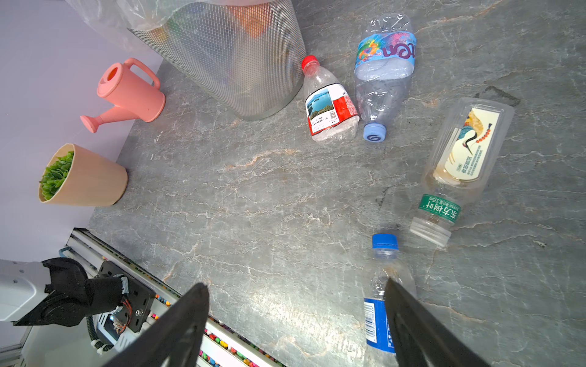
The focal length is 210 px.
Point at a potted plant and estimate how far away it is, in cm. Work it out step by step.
Pixel: (82, 178)
Endpoints: (81, 205), (85, 149)
Size in pixels = √((85 − 81)² + (205 − 149)²) = 56 px
Physical size ≈ 12.6 cm
Depth = focal length × physical size ÷ size in pixels = 210 × 12.6 ÷ 56 = 47.2 cm
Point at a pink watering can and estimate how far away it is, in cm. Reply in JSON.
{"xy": [127, 96], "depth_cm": 51.7}
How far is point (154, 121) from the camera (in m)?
0.600
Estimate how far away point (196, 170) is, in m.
0.471
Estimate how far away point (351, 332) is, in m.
0.271
